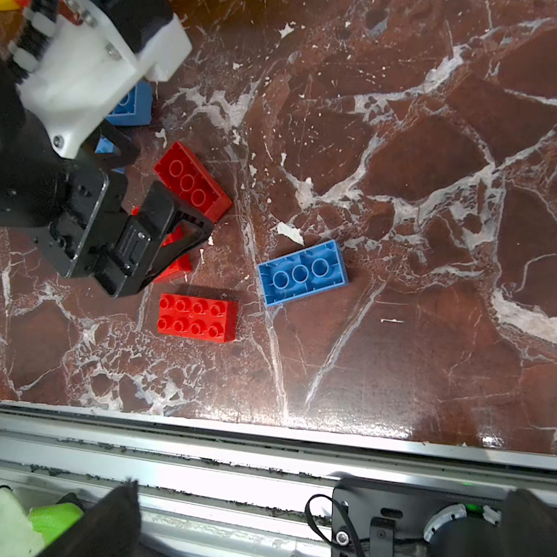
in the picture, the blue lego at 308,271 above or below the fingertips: above
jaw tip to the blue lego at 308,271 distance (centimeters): 19.8
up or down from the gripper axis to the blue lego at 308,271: down
